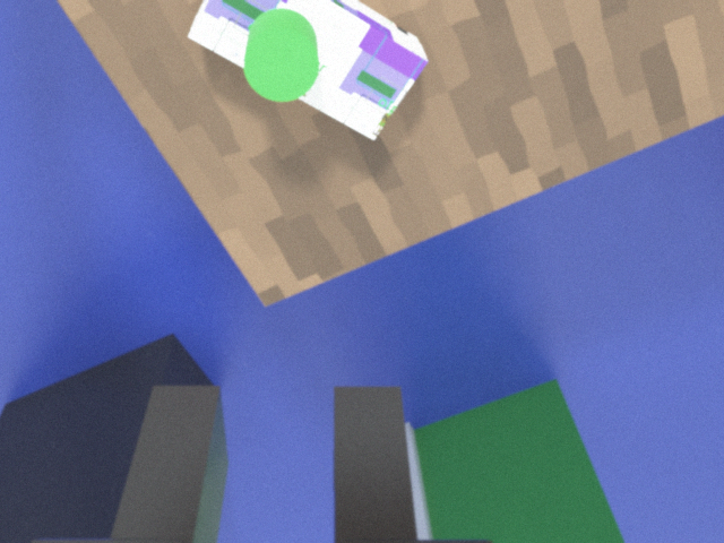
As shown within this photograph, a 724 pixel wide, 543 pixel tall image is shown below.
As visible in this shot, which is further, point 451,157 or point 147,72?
point 451,157

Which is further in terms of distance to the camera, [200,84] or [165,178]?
[165,178]

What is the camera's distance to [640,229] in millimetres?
1667

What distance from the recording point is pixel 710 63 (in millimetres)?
518

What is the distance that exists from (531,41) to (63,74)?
111.9cm

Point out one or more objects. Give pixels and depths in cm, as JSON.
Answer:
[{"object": "cylinder", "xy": [282, 54], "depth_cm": 40.8}, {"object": "box", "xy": [347, 50], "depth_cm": 44.7}]

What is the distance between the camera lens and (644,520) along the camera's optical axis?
2.264 meters

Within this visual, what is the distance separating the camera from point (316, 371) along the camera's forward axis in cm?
183.7

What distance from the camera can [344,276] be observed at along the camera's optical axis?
5.517ft

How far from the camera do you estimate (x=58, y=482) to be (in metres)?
1.484

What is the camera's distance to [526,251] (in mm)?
1679

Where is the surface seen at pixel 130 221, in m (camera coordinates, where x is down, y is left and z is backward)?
(-0.106, 0.486, -1.560)

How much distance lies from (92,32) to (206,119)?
0.296 ft

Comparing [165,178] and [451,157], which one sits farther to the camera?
[165,178]

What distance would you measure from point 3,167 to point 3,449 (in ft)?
2.118

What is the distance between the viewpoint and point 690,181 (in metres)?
1.608

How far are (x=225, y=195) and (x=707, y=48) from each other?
0.345 meters

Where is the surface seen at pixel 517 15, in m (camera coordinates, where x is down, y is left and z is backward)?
(-0.165, -0.100, -0.489)
